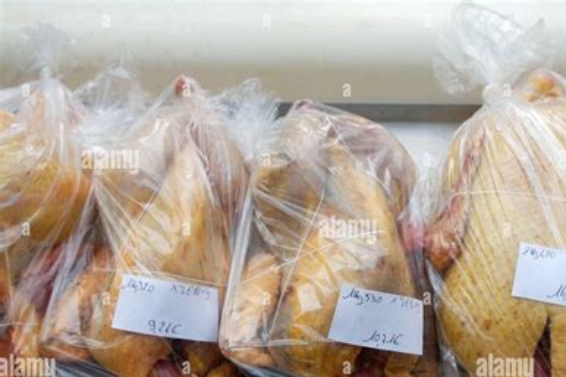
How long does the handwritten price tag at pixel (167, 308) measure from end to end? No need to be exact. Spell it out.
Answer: Nine centimetres
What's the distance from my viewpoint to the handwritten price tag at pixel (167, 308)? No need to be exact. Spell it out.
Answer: Ninety-nine centimetres
